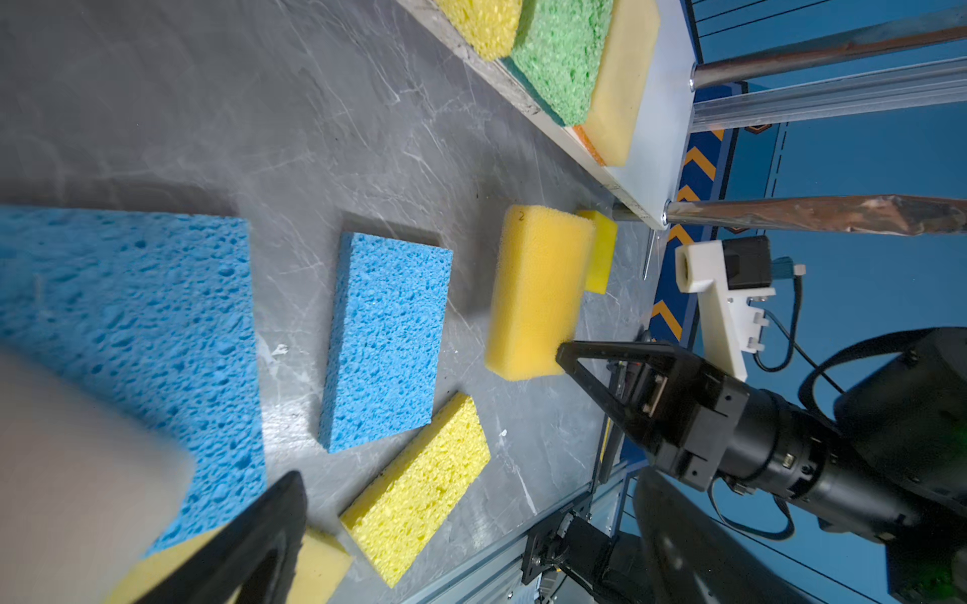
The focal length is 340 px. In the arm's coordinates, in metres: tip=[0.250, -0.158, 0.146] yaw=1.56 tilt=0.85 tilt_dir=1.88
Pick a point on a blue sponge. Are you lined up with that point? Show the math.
Blue sponge: pixel (394, 275)
Spot straight below the gripper: (283, 357)
Error right in the picture ≈ 0.061 m
Error up in the picture ≈ 0.037 m
Picture right, in the arm's axes = (cos(yaw), sin(yaw)) = (cos(1.56), sin(1.56)) = (0.011, 1.000)
Picture up, in the arm's axes = (-sin(yaw), cos(yaw)) = (-1.000, 0.011)
Move = error right × picture right + error up × picture up = 0.061 × (0.011, 1.000) + 0.037 × (-1.000, 0.011) = (-0.036, 0.061) m
New position = tip + move = (0.250, -0.158) + (-0.036, 0.061) = (0.214, -0.097) m
Distance to move = √((-0.036)² + 0.061²) = 0.071 m
Lined up (within 0.02 m)? 0.071 ≥ 0.02, so no
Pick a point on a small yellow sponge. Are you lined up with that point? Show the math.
Small yellow sponge: pixel (606, 227)
Spot straight below the gripper: (283, 357)
Error right in the picture ≈ 0.346 m
Error up in the picture ≈ 0.056 m
Picture right, in the arm's axes = (cos(yaw), sin(yaw)) = (cos(1.56), sin(1.56)) = (0.011, 1.000)
Picture up, in the arm's axes = (-sin(yaw), cos(yaw)) = (-1.000, 0.011)
Move = error right × picture right + error up × picture up = 0.346 × (0.011, 1.000) + 0.056 × (-1.000, 0.011) = (-0.052, 0.347) m
New position = tip + move = (0.250, -0.158) + (-0.052, 0.347) = (0.198, 0.189) m
Distance to move = √((-0.052)² + 0.347²) = 0.351 m
Lined up (within 0.02 m)? 0.351 ≥ 0.02, so no
